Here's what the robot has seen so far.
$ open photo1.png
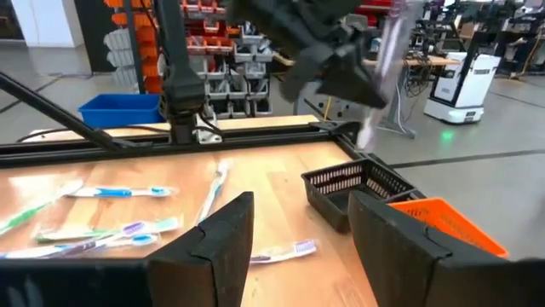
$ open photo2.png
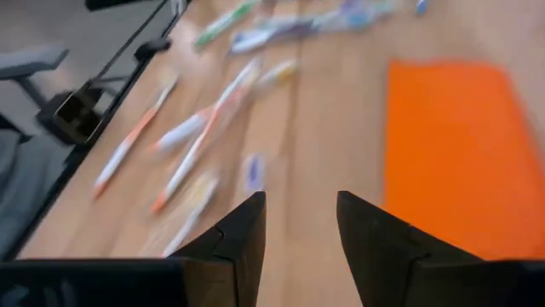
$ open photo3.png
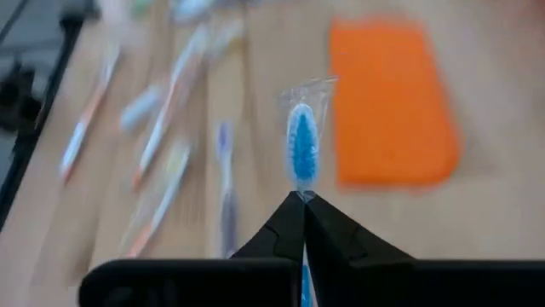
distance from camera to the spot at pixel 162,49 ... 34 centimeters
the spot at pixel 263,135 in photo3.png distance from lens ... 26 centimeters
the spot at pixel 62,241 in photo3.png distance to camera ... 23 centimeters
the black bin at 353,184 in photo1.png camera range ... 51 centimeters
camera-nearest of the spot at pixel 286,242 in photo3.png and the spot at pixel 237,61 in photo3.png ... The spot at pixel 286,242 in photo3.png
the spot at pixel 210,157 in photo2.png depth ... 26 centimeters
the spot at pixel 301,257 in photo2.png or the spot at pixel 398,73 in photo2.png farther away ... The spot at pixel 398,73 in photo2.png
